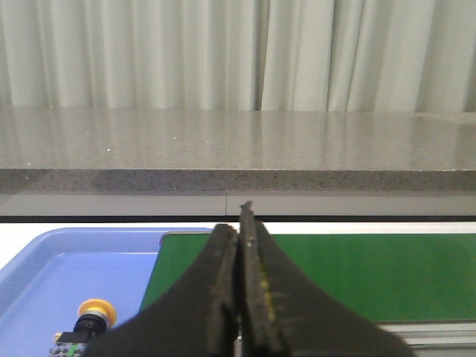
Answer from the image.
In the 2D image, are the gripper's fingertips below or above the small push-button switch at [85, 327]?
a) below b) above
b)
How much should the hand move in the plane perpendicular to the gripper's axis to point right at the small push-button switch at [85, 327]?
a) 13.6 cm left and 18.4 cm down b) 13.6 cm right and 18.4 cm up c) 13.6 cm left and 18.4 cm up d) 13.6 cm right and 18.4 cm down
a)
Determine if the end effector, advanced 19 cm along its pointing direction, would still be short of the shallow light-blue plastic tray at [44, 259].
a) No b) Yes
b)
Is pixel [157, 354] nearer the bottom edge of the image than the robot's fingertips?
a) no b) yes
b)
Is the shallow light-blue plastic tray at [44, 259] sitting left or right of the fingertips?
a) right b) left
b)
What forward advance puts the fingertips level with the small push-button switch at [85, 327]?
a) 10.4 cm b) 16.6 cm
b)
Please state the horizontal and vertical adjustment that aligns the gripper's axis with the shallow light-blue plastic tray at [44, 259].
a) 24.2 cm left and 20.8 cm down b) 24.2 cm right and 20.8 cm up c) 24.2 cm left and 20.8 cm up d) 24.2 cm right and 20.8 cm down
a)
